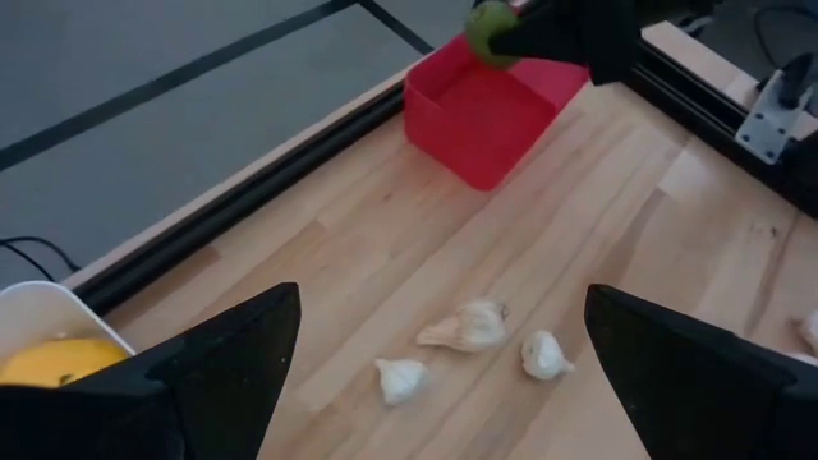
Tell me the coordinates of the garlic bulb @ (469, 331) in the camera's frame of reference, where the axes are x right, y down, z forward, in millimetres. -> (42, 70, 299)
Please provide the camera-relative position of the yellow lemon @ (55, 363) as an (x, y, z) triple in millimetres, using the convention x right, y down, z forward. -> (-196, 71, 225)
